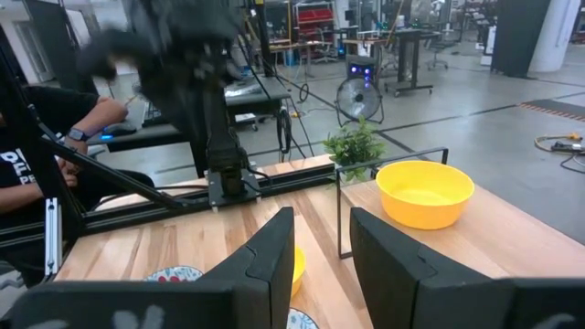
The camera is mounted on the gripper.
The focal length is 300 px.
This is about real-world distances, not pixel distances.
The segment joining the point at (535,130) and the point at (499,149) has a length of 0.75 metres.
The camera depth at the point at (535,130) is 3.28 metres.
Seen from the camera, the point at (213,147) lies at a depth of 0.65 metres.
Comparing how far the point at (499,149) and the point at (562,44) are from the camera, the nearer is the point at (499,149).
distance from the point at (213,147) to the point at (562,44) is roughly 6.66 metres
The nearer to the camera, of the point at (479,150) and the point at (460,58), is the point at (479,150).
